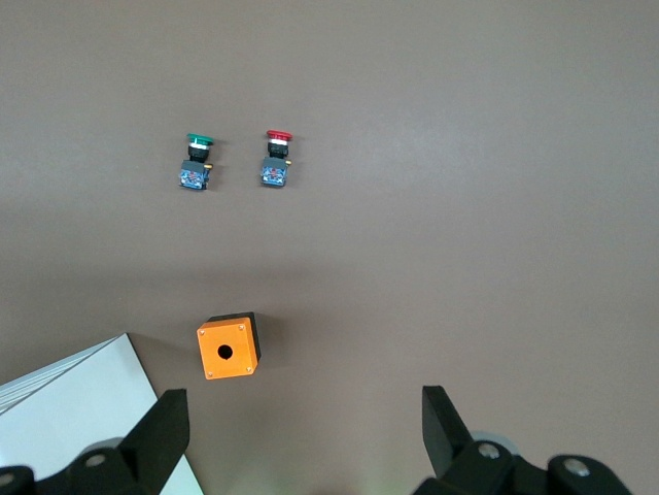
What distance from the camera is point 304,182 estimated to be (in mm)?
607

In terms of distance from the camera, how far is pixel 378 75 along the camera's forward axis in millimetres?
585

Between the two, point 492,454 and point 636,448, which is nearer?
point 492,454

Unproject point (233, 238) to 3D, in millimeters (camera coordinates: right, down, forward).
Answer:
(-153, -16, 620)

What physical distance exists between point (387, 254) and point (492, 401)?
0.30 metres

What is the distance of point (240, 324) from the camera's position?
0.57 meters

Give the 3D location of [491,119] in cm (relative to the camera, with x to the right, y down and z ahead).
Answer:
(23.8, -19.3, 59.0)

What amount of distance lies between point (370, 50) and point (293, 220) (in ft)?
0.90

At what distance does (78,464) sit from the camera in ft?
0.34

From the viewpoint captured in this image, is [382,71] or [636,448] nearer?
[382,71]

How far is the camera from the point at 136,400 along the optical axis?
59.6cm

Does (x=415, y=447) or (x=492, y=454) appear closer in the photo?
(x=492, y=454)

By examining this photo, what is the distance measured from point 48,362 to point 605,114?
0.95m

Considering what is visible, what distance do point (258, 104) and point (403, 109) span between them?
0.21 m

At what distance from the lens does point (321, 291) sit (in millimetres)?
628

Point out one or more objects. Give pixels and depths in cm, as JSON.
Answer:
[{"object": "table", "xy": [306, 427], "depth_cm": 65.8}]

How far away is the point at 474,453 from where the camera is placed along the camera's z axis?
0.10 metres

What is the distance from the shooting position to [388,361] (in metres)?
0.64
